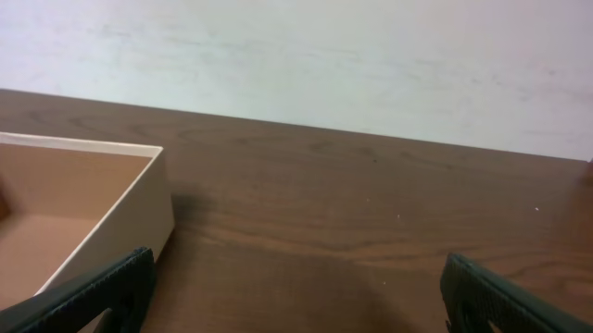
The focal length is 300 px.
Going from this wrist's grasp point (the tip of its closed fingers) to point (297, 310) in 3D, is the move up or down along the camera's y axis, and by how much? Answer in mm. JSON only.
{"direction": "down", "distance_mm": 95}

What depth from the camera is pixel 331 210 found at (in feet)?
1.298

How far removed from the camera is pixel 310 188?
1.422 ft

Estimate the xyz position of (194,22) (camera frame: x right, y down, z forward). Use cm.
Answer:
(-18.1, -25.9, 54.2)

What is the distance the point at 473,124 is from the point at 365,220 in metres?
0.362

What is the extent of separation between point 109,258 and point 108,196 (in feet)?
0.438

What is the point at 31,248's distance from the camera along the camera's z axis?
0.977ft

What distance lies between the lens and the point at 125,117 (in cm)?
58.0

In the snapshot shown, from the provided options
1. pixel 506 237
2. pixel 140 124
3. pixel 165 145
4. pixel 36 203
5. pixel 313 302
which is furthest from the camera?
pixel 140 124

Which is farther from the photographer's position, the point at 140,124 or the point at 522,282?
the point at 140,124

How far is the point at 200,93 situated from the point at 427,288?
1.707ft

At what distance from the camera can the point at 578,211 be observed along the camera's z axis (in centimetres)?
44.6

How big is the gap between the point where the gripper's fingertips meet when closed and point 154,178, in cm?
21.8

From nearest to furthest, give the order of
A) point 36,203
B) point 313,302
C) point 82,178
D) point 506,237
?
point 313,302 < point 82,178 < point 36,203 < point 506,237

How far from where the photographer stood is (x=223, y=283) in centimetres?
28.5

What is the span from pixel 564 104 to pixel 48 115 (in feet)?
3.154

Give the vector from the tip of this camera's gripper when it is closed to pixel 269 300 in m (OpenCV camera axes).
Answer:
(-0.022, 0.089, 0.179)

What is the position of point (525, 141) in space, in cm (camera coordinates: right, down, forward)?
(46.3, -4.7, 59.3)

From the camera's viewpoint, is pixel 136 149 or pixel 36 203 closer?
pixel 136 149

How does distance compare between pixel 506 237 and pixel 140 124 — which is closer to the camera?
pixel 506 237

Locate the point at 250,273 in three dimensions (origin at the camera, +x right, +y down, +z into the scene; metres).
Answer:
(-0.043, 0.108, 0.298)

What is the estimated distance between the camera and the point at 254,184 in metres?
0.430

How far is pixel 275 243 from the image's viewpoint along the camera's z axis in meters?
0.335

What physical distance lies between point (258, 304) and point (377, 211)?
0.207m

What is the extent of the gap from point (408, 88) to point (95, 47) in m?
0.608

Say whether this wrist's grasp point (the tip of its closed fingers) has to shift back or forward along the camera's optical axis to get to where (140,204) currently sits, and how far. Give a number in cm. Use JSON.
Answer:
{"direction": "forward", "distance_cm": 15.3}

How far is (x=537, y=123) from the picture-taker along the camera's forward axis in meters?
0.572
